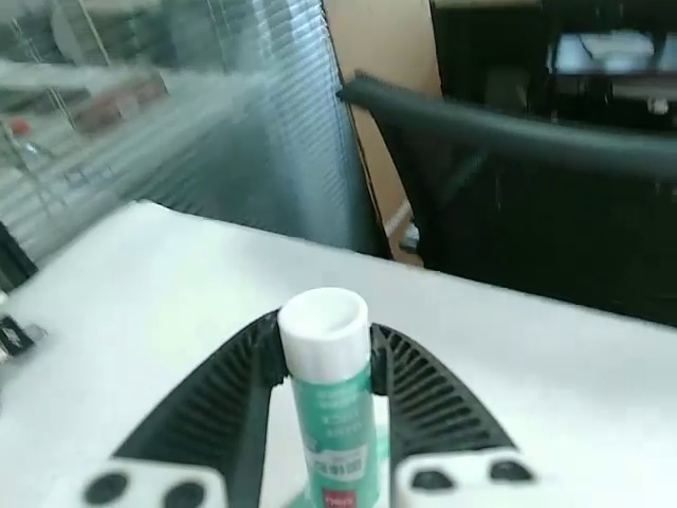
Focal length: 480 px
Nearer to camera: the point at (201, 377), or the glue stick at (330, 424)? It looks like the point at (201, 377) is nearer.
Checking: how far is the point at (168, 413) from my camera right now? It's about 92 millimetres away.
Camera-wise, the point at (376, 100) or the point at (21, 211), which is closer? The point at (376, 100).
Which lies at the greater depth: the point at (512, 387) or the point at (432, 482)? The more distant is the point at (512, 387).
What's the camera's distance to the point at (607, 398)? Roughly 374 millimetres.
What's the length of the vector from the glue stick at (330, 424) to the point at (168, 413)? Roughly 50 millimetres in a straight line.
